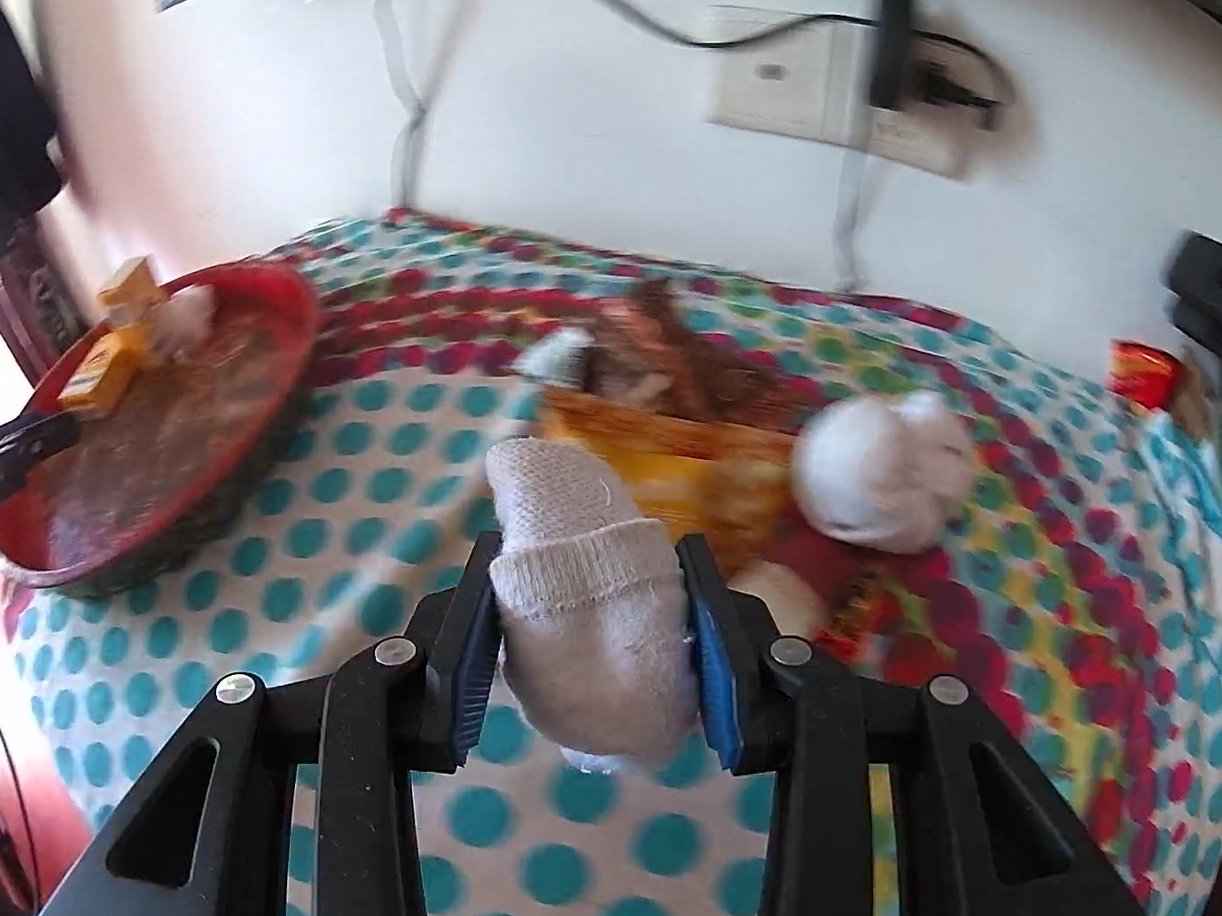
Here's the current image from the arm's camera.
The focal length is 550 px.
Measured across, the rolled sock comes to 35 millimeters.
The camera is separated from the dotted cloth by 263 millimeters.
